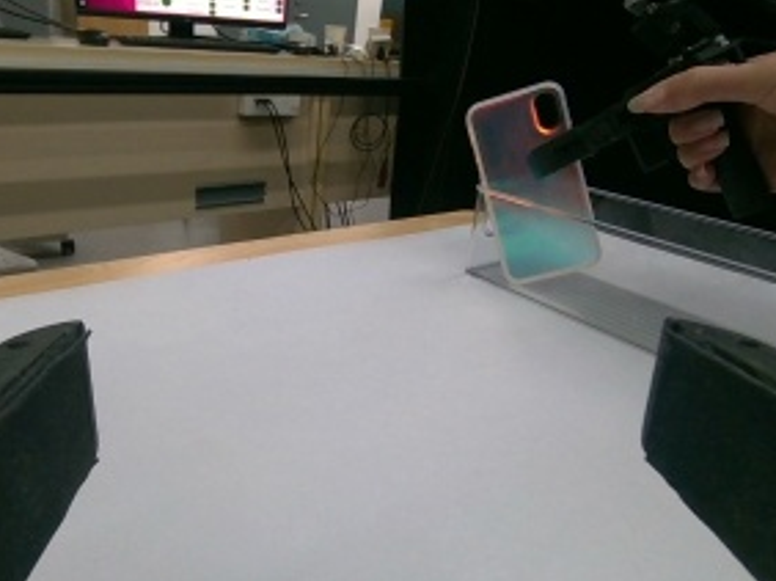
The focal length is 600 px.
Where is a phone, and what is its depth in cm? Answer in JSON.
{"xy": [540, 210], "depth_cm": 45.4}
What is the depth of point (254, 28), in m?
1.798
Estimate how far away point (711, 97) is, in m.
0.358
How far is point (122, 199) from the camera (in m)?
1.463
